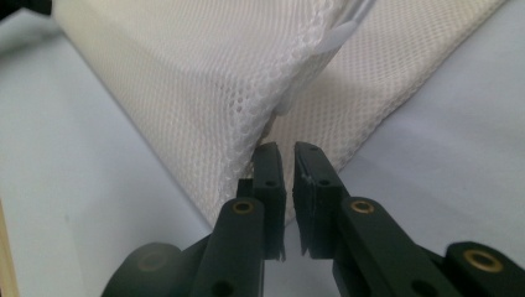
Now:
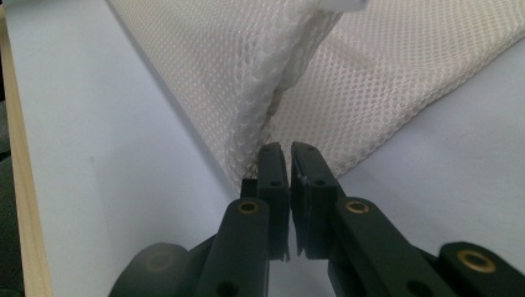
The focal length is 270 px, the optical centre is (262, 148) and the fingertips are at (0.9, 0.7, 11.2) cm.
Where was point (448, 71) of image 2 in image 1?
[397, 84]
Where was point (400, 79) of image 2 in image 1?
[352, 98]
